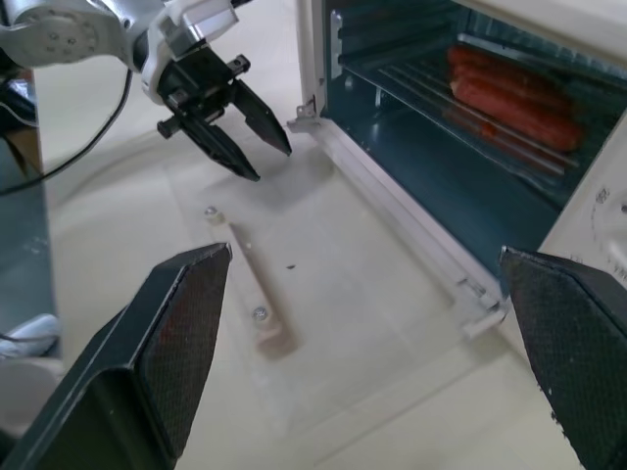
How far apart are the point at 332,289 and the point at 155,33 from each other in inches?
9.06

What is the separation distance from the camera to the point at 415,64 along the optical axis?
13.70 inches

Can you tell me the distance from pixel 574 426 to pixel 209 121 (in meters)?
0.33

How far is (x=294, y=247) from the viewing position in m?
0.31

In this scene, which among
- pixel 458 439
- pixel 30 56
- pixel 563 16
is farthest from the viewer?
pixel 30 56

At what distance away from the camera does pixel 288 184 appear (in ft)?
1.19

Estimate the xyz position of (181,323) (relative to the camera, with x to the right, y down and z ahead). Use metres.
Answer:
(-0.023, 0.016, 0.071)

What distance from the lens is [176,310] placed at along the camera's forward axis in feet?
0.23

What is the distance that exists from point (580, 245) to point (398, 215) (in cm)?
13.6

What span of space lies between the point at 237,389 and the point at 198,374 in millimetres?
176

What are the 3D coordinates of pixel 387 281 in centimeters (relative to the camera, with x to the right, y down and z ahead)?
(5.8, 3.5, 28.5)

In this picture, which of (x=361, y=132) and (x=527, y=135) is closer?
(x=527, y=135)

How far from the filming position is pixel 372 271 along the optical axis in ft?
0.96

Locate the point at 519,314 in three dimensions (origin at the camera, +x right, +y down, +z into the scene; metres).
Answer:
(0.051, 0.019, 0.093)

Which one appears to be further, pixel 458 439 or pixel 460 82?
pixel 460 82

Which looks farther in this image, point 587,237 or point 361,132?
point 361,132

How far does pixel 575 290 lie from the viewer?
0.07 m

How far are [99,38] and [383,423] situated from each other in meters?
0.35

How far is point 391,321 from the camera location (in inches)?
10.41

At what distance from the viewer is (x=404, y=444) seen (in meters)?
0.22

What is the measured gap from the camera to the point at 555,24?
0.14 m

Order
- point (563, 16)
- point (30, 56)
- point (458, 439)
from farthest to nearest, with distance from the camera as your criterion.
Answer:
point (30, 56)
point (458, 439)
point (563, 16)

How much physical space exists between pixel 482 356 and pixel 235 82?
288 mm
